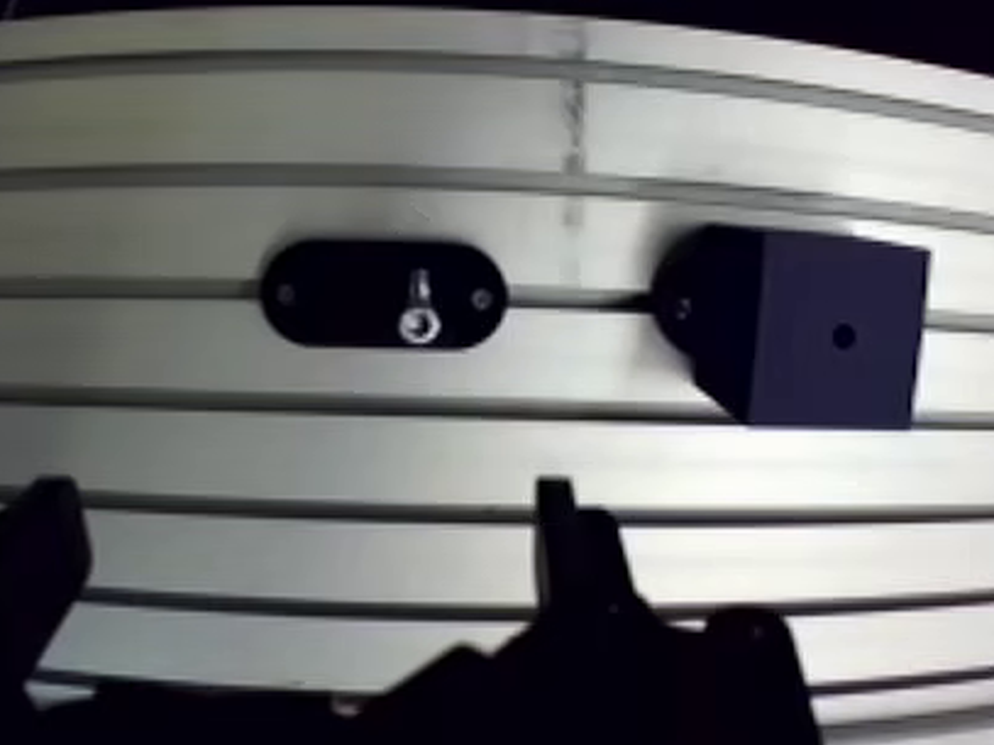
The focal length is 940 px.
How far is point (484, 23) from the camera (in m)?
0.376
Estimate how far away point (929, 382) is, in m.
0.424
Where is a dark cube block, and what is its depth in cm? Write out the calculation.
Location: (792, 306)
Edges: (778, 424), (794, 234)
Size in the image = √((794 - 778)² + (424 - 234)²) = 191 px
True size ≈ 7.3 cm
Distance from the camera = focal length · true size / size in the image = 940 · 7.3 / 191 = 35.9 cm
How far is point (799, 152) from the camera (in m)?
0.396
